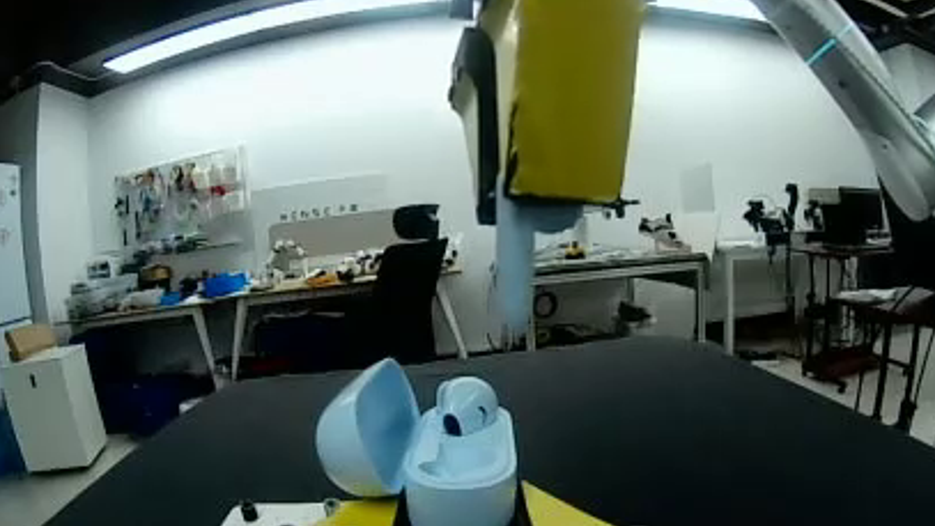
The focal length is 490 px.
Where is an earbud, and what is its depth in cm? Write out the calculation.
Position in the image: (465, 398)
Endpoints: (440, 413), (494, 395)
Span in pixels = sqrt((494 - 440)^2 + (413 - 395)^2) = 57 px
Physical span: about 1.4 cm
Depth = focal length * physical span / span in pixels = 490 * 1.4 / 57 = 12.0 cm
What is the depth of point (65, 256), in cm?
259.1
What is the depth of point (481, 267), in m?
3.04
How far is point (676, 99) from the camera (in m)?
2.94
